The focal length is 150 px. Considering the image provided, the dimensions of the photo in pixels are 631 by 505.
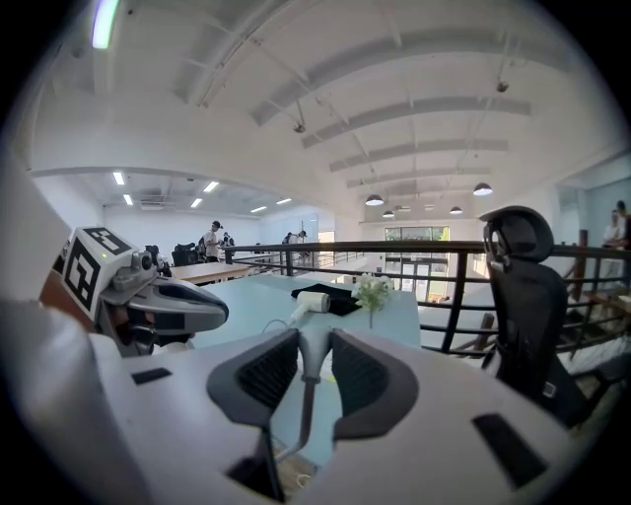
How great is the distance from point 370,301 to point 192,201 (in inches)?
268.70

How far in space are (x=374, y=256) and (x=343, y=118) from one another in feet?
19.621

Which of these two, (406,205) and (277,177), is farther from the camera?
(406,205)

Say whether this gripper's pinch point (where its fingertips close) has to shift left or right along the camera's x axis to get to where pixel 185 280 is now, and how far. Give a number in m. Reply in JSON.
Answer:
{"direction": "left", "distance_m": 1.235}

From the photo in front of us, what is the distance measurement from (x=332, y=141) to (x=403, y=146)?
204.2 centimetres

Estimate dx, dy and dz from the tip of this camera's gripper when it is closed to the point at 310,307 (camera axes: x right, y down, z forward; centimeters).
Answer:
(-2.2, 14.7, 42.9)

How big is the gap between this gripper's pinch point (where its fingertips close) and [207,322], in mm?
110

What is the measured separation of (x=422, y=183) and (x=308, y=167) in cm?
436.7

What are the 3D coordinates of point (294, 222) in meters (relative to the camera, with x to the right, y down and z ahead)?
(-0.945, -1.252, 5.860)

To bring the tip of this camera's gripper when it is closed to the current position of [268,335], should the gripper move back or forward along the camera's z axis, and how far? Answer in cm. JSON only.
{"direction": "back", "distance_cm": 1.9}

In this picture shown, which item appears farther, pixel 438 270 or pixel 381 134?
pixel 438 270

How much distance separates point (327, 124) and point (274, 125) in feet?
4.006

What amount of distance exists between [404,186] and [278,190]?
495.3 cm

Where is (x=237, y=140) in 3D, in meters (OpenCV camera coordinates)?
(-1.515, -2.123, 2.193)

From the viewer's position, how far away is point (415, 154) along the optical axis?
128.18 inches

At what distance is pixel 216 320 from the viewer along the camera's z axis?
0.434 feet

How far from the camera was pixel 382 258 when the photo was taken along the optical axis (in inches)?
280.54

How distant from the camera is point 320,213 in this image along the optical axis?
5.550m

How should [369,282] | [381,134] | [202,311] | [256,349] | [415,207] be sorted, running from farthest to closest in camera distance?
[415,207] → [381,134] → [369,282] → [202,311] → [256,349]

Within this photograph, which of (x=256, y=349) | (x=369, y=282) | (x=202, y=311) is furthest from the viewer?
(x=369, y=282)

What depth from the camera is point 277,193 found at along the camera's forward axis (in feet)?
10.741

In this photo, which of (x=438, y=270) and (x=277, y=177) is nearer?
(x=277, y=177)

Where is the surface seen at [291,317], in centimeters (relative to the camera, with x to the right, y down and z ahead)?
(-8.4, 20.1, 44.5)

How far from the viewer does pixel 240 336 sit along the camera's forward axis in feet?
1.234

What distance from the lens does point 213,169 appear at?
1.988m

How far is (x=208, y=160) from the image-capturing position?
188.1cm

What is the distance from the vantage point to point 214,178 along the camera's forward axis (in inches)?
81.37
